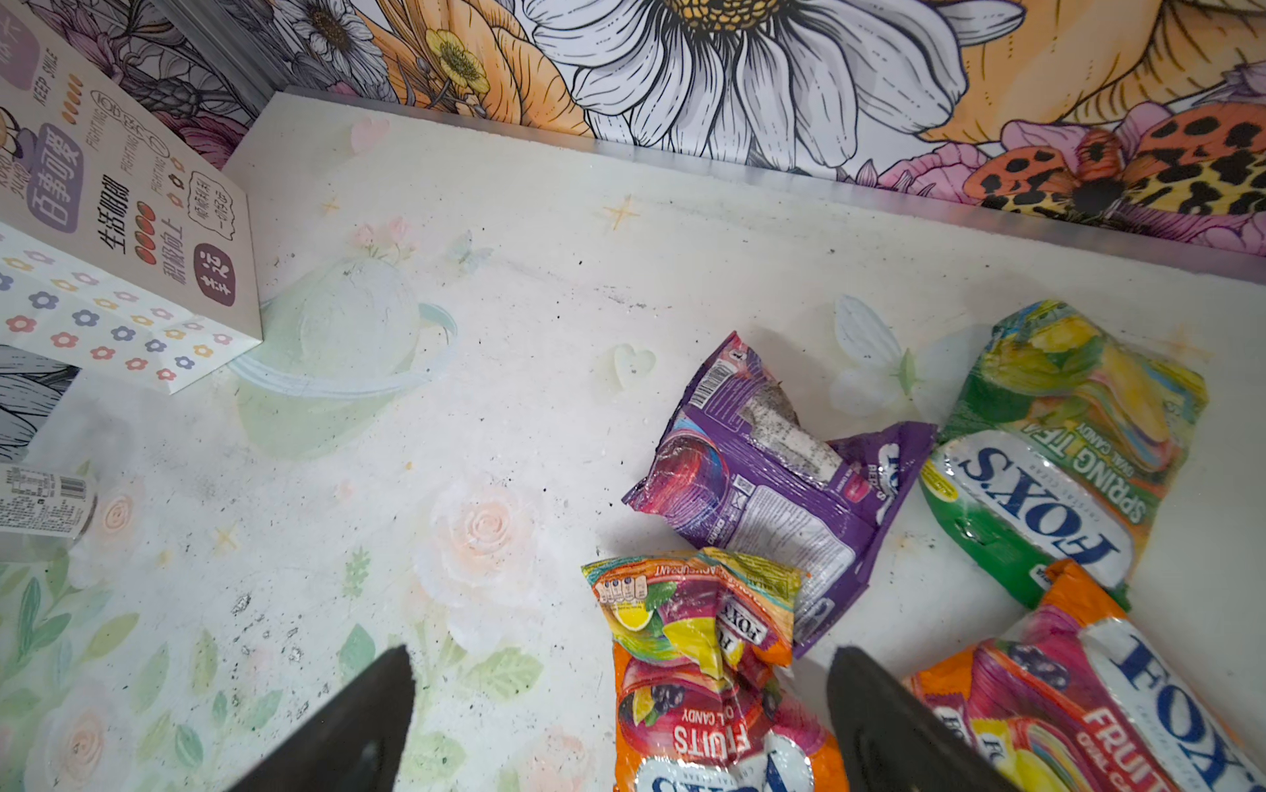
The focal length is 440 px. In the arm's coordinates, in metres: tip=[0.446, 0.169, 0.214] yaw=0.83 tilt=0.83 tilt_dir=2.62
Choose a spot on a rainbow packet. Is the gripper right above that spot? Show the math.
Rainbow packet: pixel (1065, 699)
Spot straight below the gripper: (682, 620)
Offset right in the picture: about 0.172 m
Offset up in the picture: about -0.031 m
Picture right, in the arm's axes = (cos(yaw), sin(yaw)) = (cos(0.83), sin(0.83)) = (0.675, 0.738)
Picture up, in the arm's axes = (-sin(yaw), cos(yaw)) = (-0.738, 0.675)
Move = offset right * picture right + offset up * picture up = 0.172 * (0.675, 0.738) + (-0.031) * (-0.738, 0.675) = (0.139, 0.106) m
Goal = tip + move = (0.446, 0.169) + (0.139, 0.106) = (0.585, 0.275) m
Distance to move = sqrt(0.139^2 + 0.106^2) = 0.175 m
Lined up (within 0.02 m)? 0.175 >= 0.02, so no
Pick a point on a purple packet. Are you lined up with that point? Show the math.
Purple packet: pixel (793, 499)
Spot straight below the gripper: (682, 620)
Offset right in the picture: about 0.063 m
Offset up in the picture: about 0.057 m
Picture right, in the arm's axes = (cos(yaw), sin(yaw)) = (cos(0.83), sin(0.83)) = (0.675, 0.738)
Picture up, in the arm's axes = (-sin(yaw), cos(yaw)) = (-0.738, 0.675)
Move = offset right * picture right + offset up * picture up = 0.063 * (0.675, 0.738) + 0.057 * (-0.738, 0.675) = (0.000, 0.085) m
Goal = tip + move = (0.446, 0.169) + (0.000, 0.085) = (0.446, 0.254) m
Distance to move = sqrt(0.000^2 + 0.085^2) = 0.085 m
Lined up (within 0.02 m)? 0.085 >= 0.02, so no
